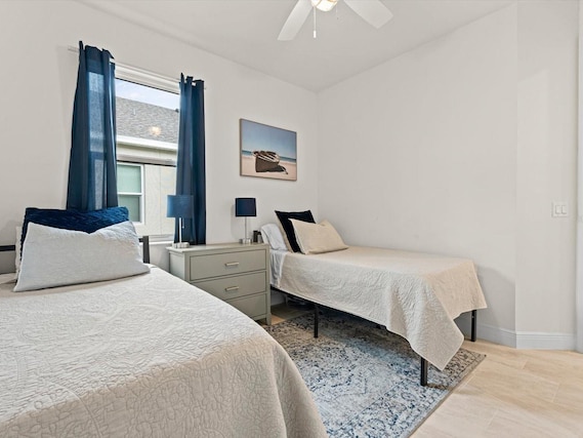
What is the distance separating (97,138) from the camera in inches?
87.6

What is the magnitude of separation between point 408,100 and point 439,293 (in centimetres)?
200

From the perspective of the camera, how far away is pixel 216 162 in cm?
297

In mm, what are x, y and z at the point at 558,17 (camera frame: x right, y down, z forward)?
(1982, -1489, 2192)

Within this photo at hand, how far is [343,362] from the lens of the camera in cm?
208

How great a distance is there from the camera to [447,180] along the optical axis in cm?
268

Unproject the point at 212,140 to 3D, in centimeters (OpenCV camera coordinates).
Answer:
(-80, -80, 294)

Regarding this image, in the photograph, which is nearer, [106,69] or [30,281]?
[30,281]

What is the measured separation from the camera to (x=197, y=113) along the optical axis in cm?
275

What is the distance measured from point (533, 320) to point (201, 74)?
3.57 meters

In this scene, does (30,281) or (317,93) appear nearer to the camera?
(30,281)

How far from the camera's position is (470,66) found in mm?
2516

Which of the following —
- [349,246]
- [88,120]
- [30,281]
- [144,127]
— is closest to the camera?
[30,281]

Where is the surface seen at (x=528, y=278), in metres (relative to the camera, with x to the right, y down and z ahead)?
(1.83, 0.46, 2.28)

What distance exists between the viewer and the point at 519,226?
2.29 metres

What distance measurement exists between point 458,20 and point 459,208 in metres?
1.58

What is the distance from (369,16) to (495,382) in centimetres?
239

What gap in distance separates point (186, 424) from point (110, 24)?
114 inches

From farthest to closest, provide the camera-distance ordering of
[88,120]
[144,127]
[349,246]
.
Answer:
1. [349,246]
2. [144,127]
3. [88,120]

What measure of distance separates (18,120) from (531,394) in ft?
12.0

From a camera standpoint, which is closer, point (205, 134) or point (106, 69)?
point (106, 69)

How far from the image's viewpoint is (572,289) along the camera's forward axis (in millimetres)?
2207

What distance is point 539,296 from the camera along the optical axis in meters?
2.27
